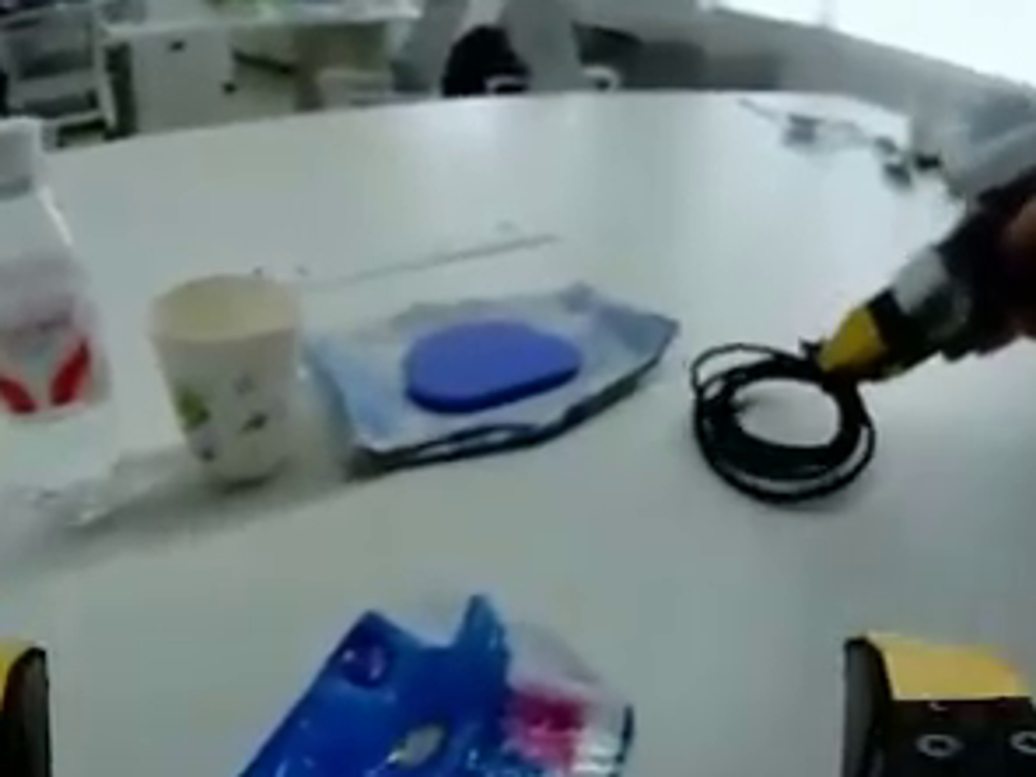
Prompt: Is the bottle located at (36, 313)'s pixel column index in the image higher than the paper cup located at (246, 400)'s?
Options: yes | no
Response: no

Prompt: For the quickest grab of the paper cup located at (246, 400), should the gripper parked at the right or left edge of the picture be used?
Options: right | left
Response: left

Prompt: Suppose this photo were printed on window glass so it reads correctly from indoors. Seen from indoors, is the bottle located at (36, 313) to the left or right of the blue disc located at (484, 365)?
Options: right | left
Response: left

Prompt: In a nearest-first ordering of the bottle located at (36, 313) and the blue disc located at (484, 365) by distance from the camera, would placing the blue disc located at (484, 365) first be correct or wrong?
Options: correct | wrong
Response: wrong

